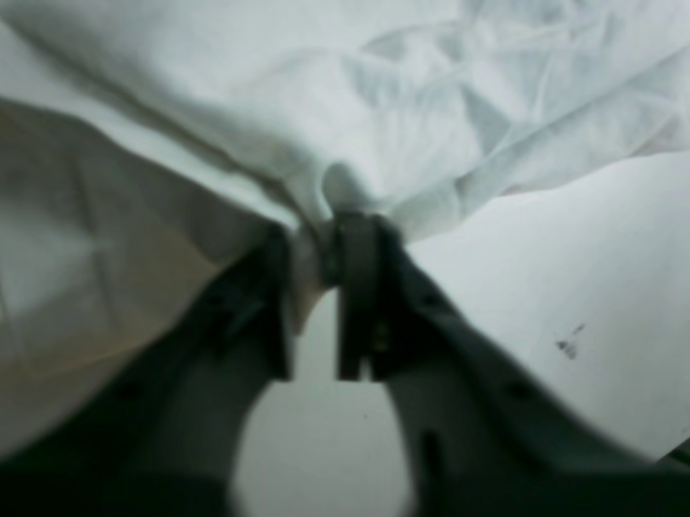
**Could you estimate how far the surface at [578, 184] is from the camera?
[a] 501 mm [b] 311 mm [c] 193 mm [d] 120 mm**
[c] 193 mm

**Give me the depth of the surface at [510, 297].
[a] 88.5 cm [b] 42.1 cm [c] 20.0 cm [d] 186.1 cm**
[c] 20.0 cm

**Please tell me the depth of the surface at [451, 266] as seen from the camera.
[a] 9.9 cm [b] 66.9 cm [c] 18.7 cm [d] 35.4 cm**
[c] 18.7 cm

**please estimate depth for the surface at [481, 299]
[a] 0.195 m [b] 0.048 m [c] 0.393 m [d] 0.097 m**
[a] 0.195 m

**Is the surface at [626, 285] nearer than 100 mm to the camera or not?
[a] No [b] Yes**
[a] No

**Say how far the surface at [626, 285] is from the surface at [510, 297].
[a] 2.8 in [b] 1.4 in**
[a] 2.8 in

